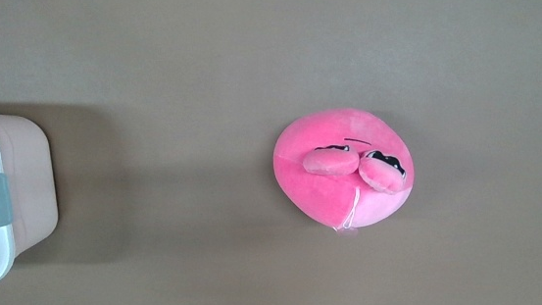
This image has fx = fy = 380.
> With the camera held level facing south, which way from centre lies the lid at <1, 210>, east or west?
east
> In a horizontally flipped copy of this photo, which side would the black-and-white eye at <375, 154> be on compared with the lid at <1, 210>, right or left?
left
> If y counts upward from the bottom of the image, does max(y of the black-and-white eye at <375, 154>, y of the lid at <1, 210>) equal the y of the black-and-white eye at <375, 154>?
yes
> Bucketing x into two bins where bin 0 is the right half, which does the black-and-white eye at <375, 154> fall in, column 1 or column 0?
column 0
